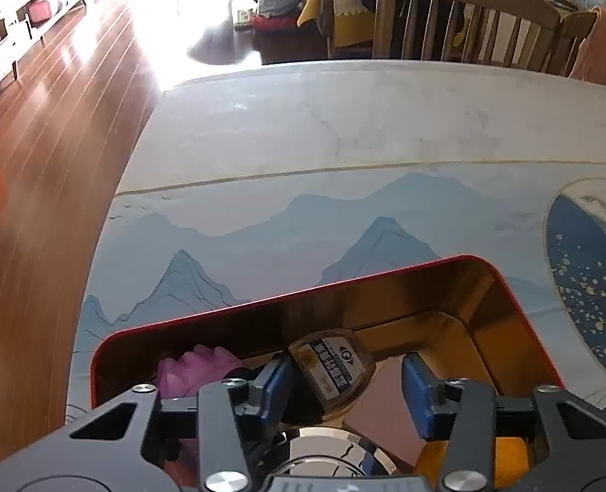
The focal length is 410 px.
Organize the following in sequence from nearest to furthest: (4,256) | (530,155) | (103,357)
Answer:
(103,357) → (530,155) → (4,256)

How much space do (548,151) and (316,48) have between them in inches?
80.19

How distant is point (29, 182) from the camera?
56.30 inches

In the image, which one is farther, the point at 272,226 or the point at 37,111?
the point at 37,111

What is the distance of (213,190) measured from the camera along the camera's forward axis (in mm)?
288

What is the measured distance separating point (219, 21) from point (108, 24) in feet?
3.34

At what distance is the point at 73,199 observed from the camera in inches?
53.58

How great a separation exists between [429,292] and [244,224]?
0.13m

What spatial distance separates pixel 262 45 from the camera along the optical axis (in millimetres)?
2138

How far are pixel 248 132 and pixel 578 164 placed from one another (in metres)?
0.31

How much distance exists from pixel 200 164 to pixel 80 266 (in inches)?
42.34

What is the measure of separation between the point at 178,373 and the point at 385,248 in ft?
0.51

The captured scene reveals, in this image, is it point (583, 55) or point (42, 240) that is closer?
point (583, 55)

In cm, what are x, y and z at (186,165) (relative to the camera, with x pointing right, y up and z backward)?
(-9.2, 6.3, -30.6)

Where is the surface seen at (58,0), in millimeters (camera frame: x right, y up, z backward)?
(-2093, 2051, -2476)

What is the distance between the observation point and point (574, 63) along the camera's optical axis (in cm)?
78.5

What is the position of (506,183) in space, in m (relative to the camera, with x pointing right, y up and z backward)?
(0.162, 0.052, -0.296)

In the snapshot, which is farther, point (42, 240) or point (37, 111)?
point (37, 111)

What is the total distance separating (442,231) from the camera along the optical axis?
0.867 feet

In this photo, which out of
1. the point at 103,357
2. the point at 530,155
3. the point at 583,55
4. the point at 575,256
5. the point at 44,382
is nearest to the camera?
the point at 103,357

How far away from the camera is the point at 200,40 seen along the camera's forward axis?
88.26 inches

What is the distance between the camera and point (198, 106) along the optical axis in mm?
358

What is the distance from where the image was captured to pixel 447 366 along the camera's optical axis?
20.0cm
